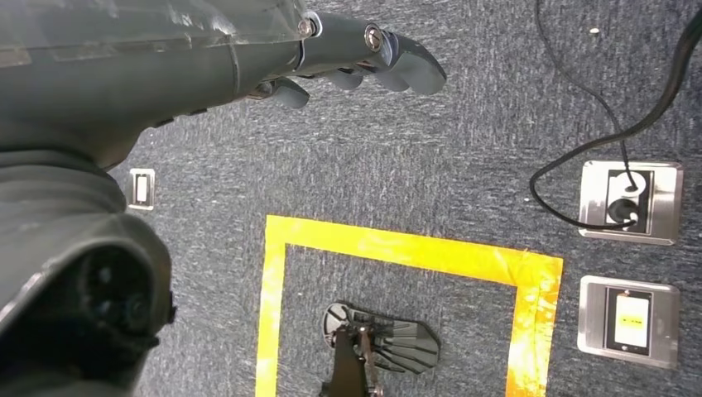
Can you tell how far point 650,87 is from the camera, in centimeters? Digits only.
50.6

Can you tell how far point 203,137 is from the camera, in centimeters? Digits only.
94.1

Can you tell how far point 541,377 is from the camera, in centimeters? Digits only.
57.1

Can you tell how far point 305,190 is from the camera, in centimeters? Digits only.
78.5

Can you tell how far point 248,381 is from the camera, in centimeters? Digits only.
88.2

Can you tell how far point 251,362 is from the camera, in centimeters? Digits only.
87.5

